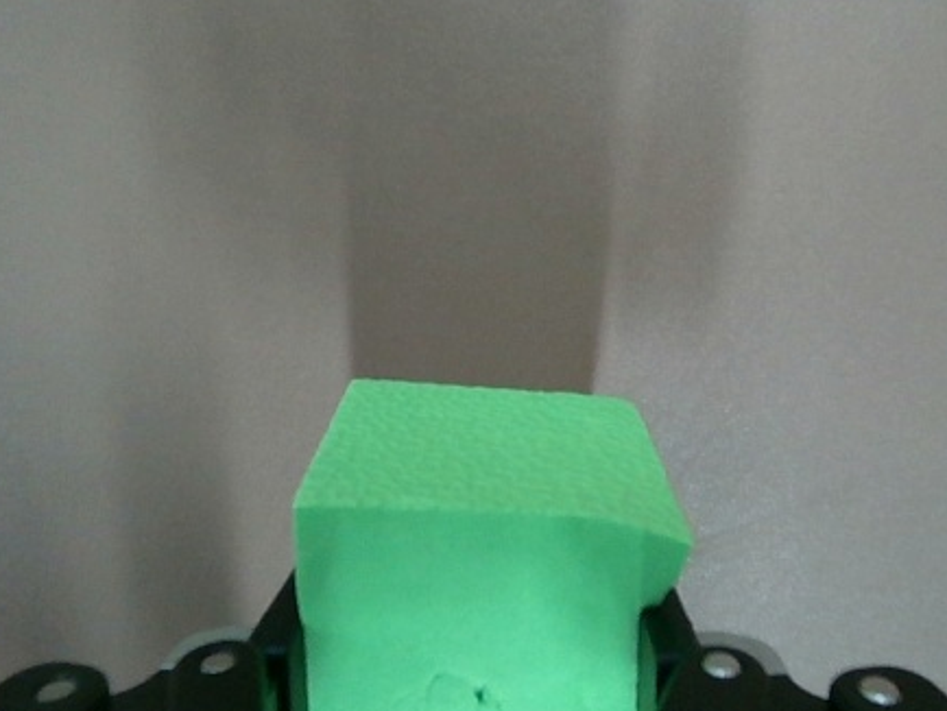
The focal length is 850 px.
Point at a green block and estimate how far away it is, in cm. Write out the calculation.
Pixel: (489, 531)
Opposite edges: (300, 595), (653, 603)
Size in pixels = sqrt((653 - 300)**2 + (603 - 595)**2) = 353 px
True size ~ 5.4 cm
Depth = focal length * true size / size in pixels = 850 * 5.4 / 353 = 13.0 cm
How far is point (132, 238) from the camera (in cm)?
22.3
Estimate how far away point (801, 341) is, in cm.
21.5
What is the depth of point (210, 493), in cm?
23.7
